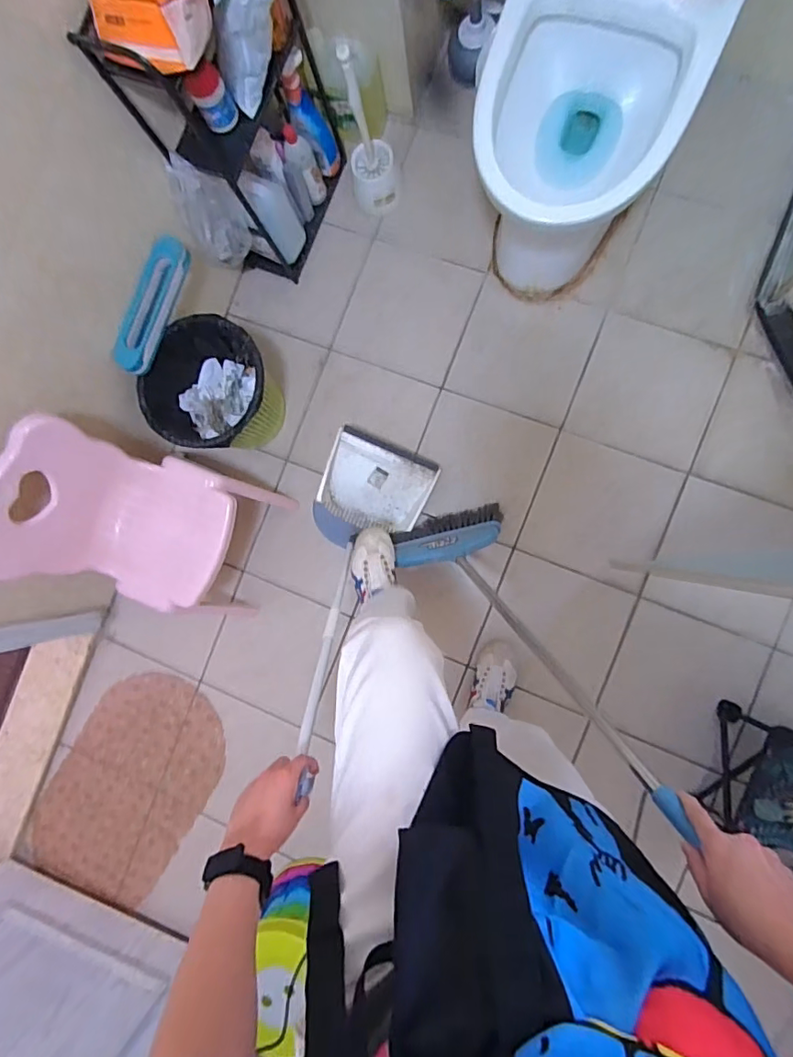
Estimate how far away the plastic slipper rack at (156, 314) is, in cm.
102.8
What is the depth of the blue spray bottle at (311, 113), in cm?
114.4
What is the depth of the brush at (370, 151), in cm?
110.2
